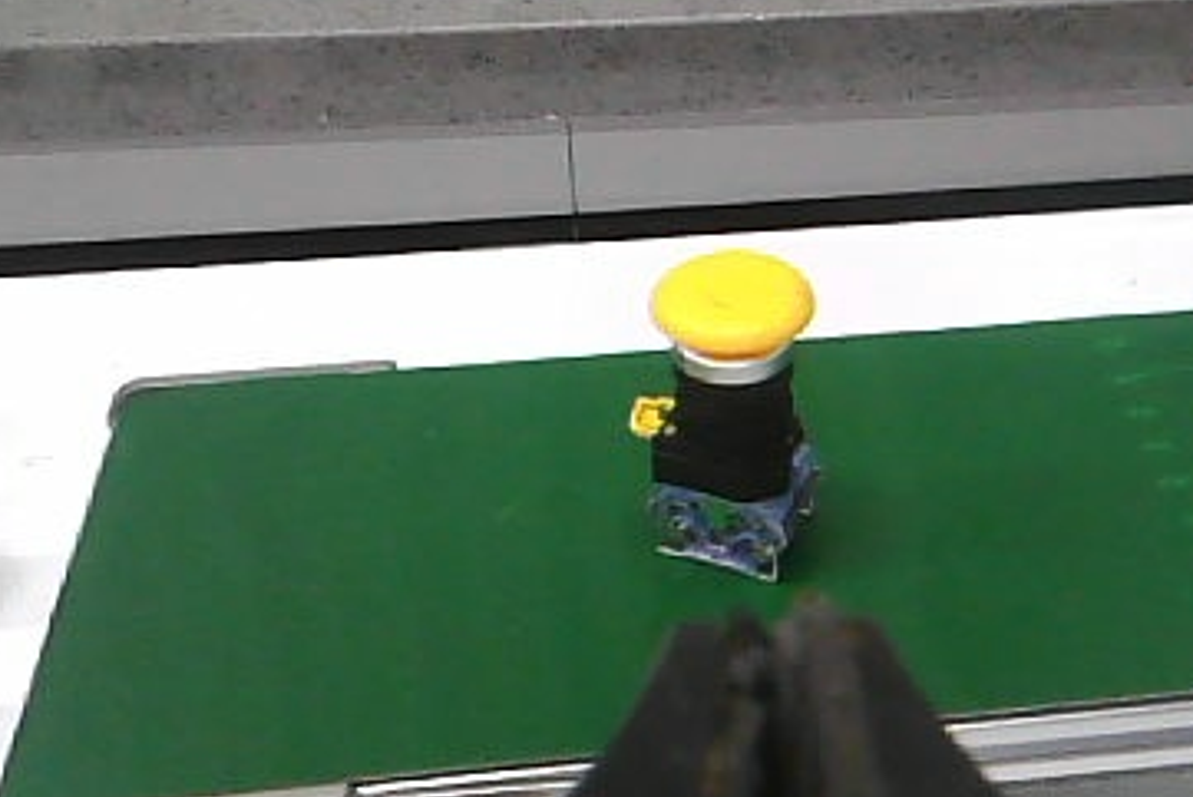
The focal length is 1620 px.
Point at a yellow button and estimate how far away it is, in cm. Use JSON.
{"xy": [735, 302], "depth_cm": 36.8}
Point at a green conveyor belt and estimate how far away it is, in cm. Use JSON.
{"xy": [345, 577], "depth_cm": 40.0}
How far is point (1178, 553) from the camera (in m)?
0.406
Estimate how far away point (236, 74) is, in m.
0.593
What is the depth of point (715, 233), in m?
0.668
